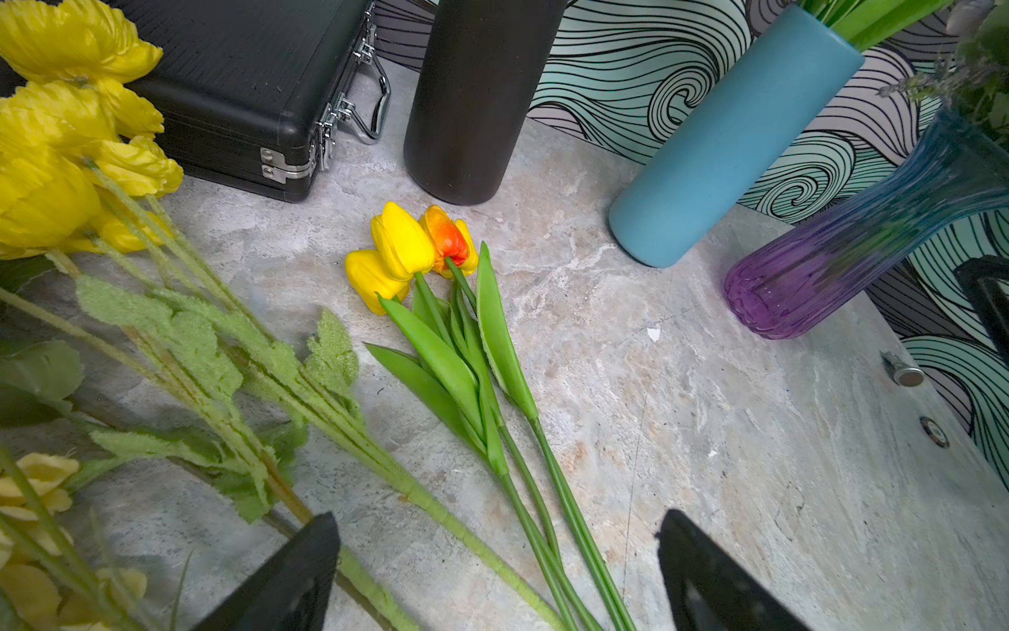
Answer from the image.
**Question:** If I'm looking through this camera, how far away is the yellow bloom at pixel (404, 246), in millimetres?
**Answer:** 221 millimetres.

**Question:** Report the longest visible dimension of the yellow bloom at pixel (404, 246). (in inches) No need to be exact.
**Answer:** 2 inches.

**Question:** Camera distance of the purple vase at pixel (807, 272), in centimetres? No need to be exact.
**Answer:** 38 centimetres.

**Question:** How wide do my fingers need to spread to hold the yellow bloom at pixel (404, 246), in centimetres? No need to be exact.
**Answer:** 3 centimetres.

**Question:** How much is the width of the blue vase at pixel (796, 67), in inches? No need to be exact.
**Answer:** 3 inches.

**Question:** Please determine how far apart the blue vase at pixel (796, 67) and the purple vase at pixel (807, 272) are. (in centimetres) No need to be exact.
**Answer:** 20 centimetres.

